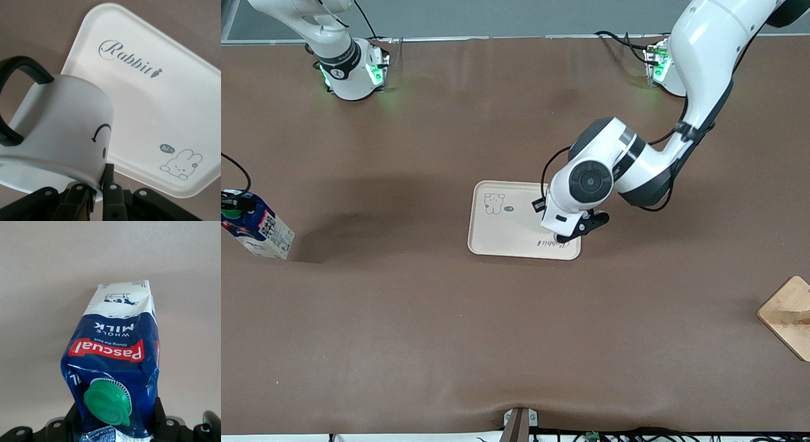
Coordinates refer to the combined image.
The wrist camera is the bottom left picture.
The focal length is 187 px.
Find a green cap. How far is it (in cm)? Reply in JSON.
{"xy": [107, 403], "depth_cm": 11.7}
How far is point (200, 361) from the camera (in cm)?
44.3
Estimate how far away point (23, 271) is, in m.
0.353
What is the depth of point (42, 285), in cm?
36.4
